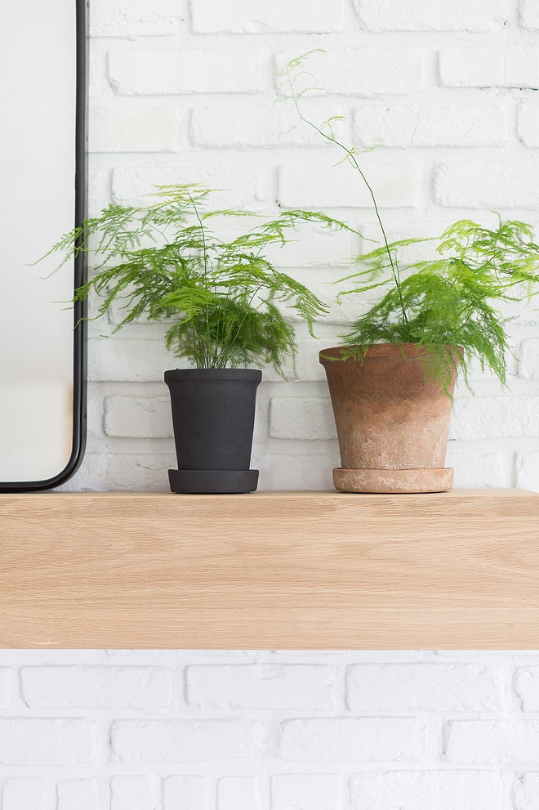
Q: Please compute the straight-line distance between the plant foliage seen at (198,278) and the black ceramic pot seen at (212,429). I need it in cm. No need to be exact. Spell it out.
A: Twenty centimetres.
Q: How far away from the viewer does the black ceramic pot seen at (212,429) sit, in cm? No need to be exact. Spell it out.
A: One hundred nineteen centimetres.
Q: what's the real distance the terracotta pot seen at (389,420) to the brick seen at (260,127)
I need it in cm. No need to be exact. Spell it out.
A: Forty-six centimetres.
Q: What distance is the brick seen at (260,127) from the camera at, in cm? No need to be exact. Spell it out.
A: One hundred thirty-four centimetres.
